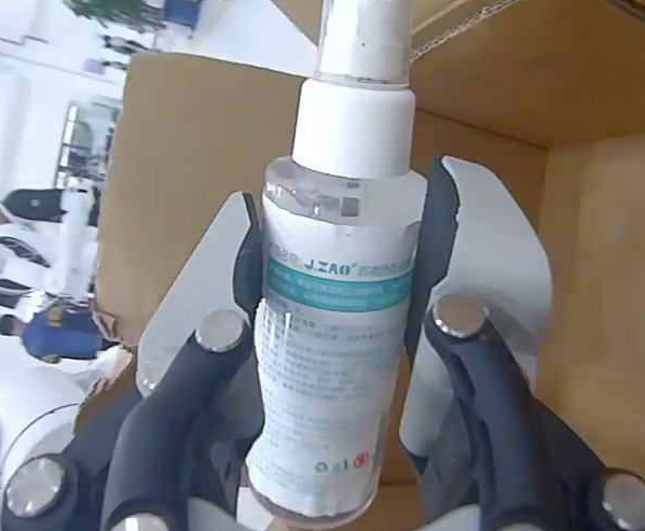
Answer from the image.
### Give me the direct distance from the point at (619,363) to the point at (154,110). Use cm. No need to be exact.
29 cm

### Give me the direct distance from the point at (492,140) to the point at (87,60). Use cm. No need to be exact.
725 cm

### Give me the direct distance from the point at (11,288) to the point at (526,70). Use cm. No need to be exact.
213 cm

### Taking the point at (526,70) as the closer one, how much farther is the point at (154,110), in cm? No need to be exact.
5 cm

